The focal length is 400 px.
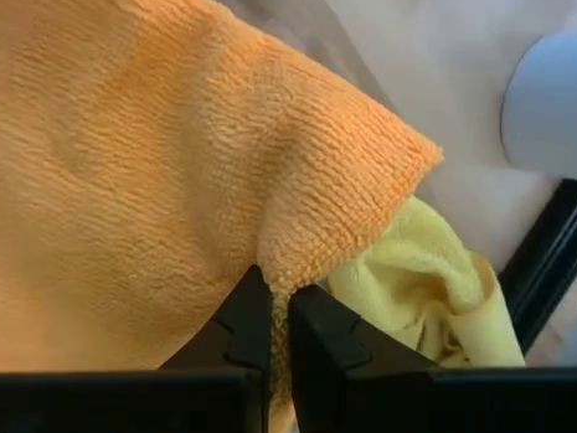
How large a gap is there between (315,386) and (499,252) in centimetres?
32.7

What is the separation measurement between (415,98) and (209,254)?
183 mm

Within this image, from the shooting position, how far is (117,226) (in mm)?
141

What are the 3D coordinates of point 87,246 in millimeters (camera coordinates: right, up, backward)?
(-74, -11, -142)

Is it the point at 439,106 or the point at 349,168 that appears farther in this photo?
the point at 439,106

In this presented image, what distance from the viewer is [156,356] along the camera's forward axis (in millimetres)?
153

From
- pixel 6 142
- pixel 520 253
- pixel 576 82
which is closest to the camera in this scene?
pixel 6 142

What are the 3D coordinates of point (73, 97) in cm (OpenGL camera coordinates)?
(-7.6, 4.2, -13.5)

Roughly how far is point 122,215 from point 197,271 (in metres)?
0.035

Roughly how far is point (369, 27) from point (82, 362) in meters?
0.216

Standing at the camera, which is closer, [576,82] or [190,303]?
[190,303]

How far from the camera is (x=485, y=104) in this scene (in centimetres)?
29.5

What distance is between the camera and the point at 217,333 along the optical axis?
68mm

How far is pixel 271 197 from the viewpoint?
11.0 centimetres

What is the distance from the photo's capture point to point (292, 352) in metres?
0.090

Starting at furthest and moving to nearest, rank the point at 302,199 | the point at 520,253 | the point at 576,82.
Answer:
the point at 520,253
the point at 576,82
the point at 302,199

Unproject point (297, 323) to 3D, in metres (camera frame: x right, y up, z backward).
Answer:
(0.002, -0.022, -0.084)

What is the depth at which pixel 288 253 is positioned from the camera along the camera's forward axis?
9.7 centimetres

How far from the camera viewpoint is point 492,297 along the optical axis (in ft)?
0.900

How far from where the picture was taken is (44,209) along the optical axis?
0.136m

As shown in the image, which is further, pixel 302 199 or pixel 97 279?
pixel 97 279

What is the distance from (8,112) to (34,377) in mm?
134
